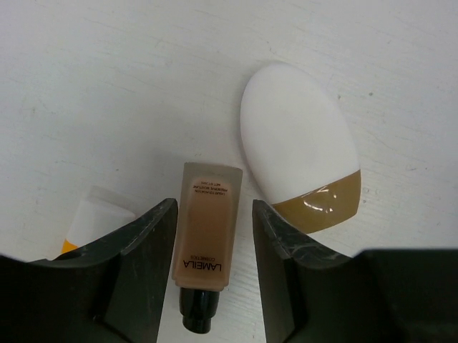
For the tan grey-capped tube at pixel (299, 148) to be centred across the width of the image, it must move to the left.
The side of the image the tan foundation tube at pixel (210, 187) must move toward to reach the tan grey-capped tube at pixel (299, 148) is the right.
